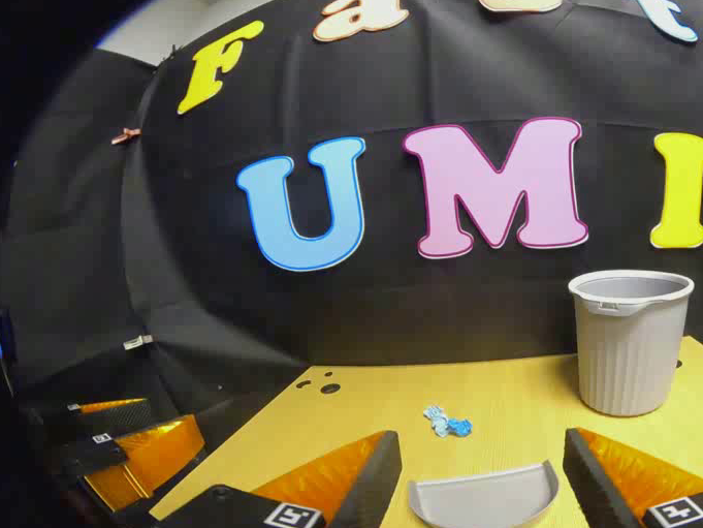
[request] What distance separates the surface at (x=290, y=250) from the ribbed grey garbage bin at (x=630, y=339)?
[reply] Approximately 0.72 metres
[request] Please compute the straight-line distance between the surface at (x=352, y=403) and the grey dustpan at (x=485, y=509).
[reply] Approximately 0.43 metres
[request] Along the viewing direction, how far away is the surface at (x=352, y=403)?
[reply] Approximately 0.68 metres
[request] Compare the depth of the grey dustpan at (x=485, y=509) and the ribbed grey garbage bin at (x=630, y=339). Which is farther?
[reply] The ribbed grey garbage bin
